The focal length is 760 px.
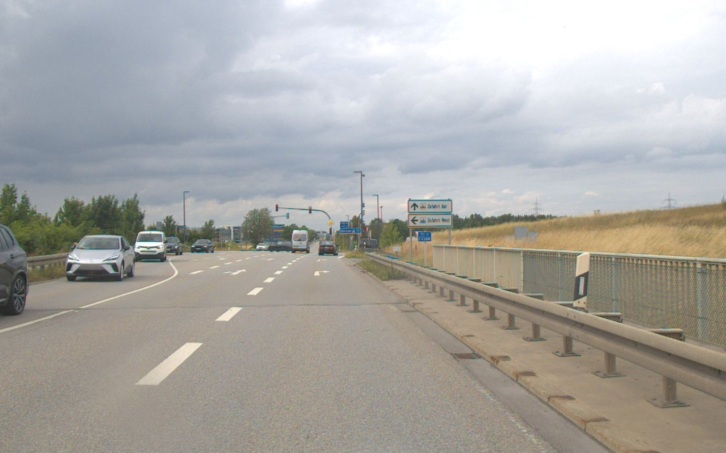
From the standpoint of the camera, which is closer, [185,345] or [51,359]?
[51,359]

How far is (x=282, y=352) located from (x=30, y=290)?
753 cm

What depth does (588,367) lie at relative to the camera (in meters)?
8.30

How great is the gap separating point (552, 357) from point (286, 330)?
4992 mm

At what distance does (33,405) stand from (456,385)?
412 centimetres

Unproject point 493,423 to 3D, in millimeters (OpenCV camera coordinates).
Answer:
(1064, 1544, 6235)

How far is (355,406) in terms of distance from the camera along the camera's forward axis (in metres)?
6.84

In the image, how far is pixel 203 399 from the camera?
7164 millimetres

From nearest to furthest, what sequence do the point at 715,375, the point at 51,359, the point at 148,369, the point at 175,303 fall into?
1. the point at 715,375
2. the point at 148,369
3. the point at 51,359
4. the point at 175,303

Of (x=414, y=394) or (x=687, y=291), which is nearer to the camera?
(x=414, y=394)

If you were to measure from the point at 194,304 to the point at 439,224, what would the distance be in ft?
44.5

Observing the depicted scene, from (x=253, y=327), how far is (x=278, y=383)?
518cm

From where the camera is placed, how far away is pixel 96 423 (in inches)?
238

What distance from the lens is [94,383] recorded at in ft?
25.5

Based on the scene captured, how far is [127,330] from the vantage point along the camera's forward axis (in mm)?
12340

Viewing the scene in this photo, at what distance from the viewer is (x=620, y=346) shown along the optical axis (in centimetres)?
684

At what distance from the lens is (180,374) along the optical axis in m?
8.42

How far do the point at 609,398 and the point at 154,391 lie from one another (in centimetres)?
433

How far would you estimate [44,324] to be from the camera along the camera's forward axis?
13.3 metres

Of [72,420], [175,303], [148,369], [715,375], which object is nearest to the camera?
[715,375]

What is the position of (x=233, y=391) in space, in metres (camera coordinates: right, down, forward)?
(-1.30, 1.57, 7.54)

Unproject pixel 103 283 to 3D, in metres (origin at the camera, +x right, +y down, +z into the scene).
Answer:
(-8.82, 1.86, 25.47)
